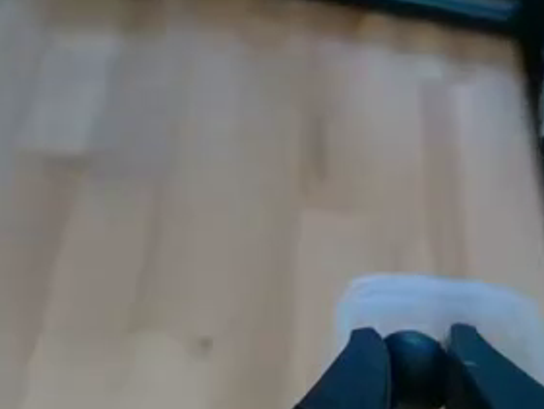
Question: Looking at this photo, is the small dark berry at <413, 371> or the spot at pixel <273, 408> farther from where the picture was taken?
Answer: The spot at pixel <273, 408>.

Question: Can you tell if the spot at pixel <277, 185> is more than 190 mm away from the camera? True or false?
Answer: True.

Question: what depth is the spot at pixel <279, 402> at
[mm]
Answer: Approximately 349 mm.

Question: What depth does the camera see the spot at pixel <281, 190> at in mm?
Answer: Approximately 427 mm.

Question: Estimate the distance from the camera to the spot at pixel <388, 187>. [mm]
Answer: Approximately 439 mm.

Question: depth of the spot at pixel <258, 115>
[mm]
Answer: Approximately 458 mm.

Question: From the camera, how far is the spot at pixel <80, 212> in mm?
Answer: Approximately 400 mm.

